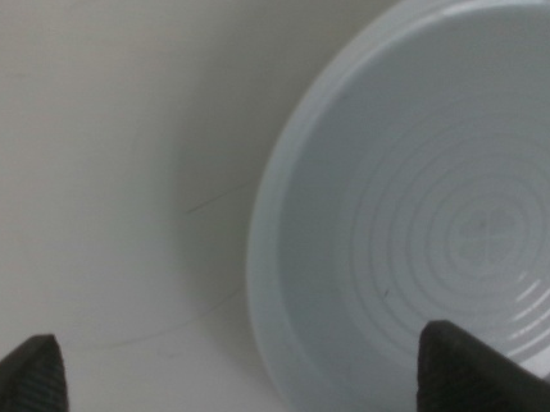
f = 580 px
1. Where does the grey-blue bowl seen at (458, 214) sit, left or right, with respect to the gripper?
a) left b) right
b) right
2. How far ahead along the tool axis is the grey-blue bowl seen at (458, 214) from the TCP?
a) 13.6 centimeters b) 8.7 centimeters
b) 8.7 centimeters
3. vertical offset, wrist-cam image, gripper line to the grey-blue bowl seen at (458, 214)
Up by 0.4 centimeters.
